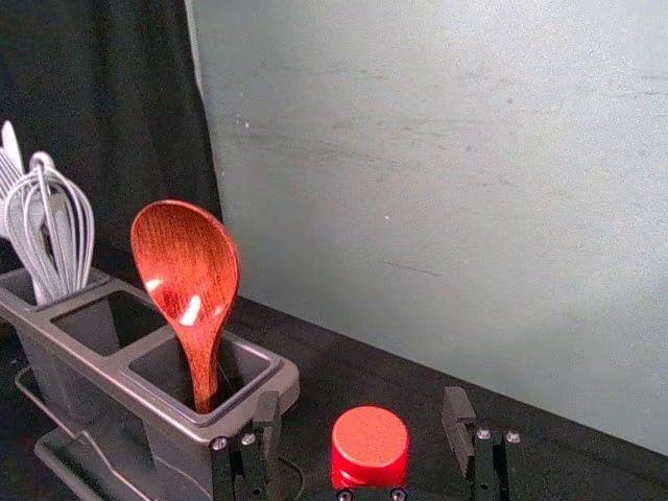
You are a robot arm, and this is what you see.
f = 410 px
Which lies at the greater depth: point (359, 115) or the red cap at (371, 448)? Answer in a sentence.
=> Point (359, 115) lies farther out.
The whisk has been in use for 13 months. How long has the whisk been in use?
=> 13 months
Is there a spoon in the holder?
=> Yes, there is.
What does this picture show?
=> It shows a robot gripper near a red-topped object, beside a grey holder with kitchen utensils in it.
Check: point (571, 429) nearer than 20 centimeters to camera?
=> no
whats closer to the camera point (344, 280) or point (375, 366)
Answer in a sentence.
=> The nearer one is point (375, 366).
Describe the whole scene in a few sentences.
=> A grey utensil holder with several compartments stands on a dark surface, holding a reddish-brown wooden spoon and a whisk, among other things. A bright red cylindrical object sits between two black gripper fingers at the bottom of the view. Behind them are a scuffed pale grey panel and a black curtain.
